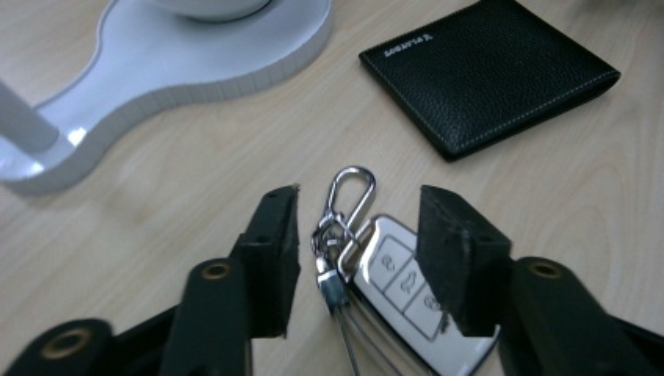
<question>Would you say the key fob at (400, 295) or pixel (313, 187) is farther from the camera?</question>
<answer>Pixel (313, 187).</answer>
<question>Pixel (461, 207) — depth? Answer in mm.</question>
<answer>87 mm.</answer>
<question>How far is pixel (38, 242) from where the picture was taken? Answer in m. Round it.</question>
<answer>0.17 m.</answer>
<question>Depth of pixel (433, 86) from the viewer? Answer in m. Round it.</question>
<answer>0.19 m.</answer>
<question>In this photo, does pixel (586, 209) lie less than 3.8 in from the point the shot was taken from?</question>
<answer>Nope.</answer>
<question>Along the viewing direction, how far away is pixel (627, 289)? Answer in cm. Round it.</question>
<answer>14 cm.</answer>
